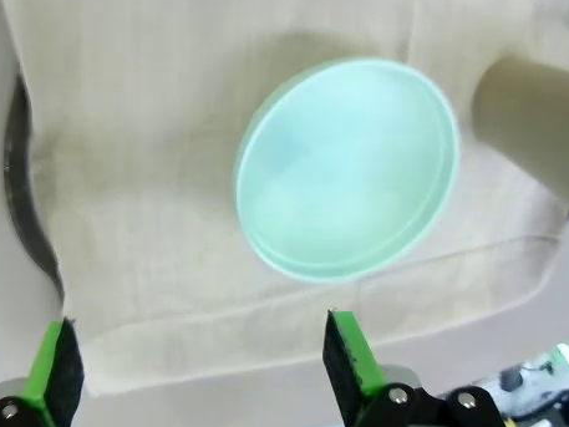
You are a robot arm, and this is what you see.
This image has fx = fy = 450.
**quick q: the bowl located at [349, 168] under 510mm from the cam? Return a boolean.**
true

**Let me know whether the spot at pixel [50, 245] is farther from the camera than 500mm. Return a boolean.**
false

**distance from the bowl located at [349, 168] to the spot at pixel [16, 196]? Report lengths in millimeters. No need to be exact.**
Between the bowl located at [349, 168] and the spot at pixel [16, 196], the distance is 166mm.

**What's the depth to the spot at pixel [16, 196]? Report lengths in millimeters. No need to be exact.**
Looking through the camera, the spot at pixel [16, 196] is about 179mm away.

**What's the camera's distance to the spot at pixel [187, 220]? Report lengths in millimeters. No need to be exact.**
From the viewpoint of this photo, the spot at pixel [187, 220] is 250mm away.

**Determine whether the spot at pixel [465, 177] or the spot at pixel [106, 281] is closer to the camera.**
Depth-wise, of the spot at pixel [465, 177] and the spot at pixel [106, 281], the nearer is the spot at pixel [106, 281].

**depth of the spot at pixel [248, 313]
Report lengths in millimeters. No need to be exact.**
The spot at pixel [248, 313] has a depth from the camera of 301mm.

